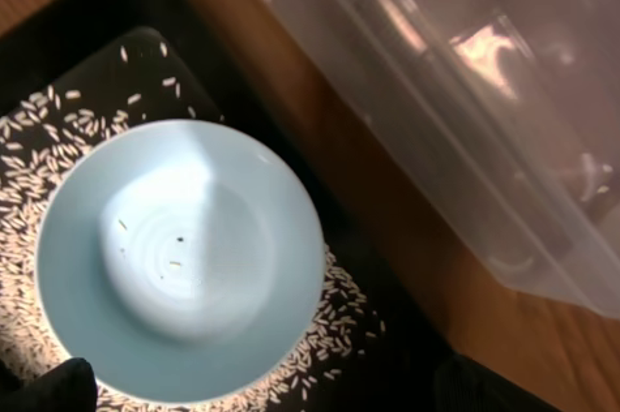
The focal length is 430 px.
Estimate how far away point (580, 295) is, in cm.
19.9
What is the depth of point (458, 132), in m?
0.178
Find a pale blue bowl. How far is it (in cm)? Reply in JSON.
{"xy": [180, 254], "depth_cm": 22.4}
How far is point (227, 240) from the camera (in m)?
0.230
